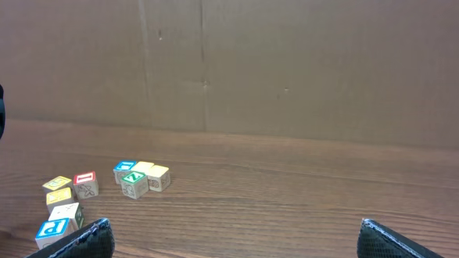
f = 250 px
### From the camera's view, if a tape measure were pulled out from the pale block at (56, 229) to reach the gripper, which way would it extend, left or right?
right

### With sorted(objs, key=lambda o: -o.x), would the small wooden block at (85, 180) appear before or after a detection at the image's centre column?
after

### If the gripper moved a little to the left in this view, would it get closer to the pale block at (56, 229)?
yes

